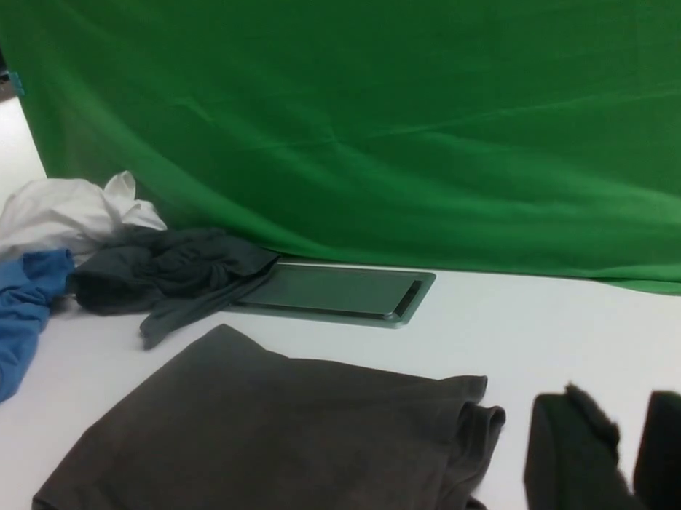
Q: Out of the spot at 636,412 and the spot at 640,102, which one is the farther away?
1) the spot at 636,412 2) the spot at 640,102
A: 2
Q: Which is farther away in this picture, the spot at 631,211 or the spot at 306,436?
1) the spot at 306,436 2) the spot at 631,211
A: 2
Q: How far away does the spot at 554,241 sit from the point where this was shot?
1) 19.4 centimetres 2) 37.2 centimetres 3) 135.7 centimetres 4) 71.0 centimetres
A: 4
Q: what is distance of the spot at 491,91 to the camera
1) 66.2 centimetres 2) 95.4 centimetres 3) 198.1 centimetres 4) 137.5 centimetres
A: 1
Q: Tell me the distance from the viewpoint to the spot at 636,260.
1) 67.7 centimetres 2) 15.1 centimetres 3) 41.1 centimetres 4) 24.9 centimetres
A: 1
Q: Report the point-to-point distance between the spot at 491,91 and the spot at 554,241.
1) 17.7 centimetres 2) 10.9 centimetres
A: 1
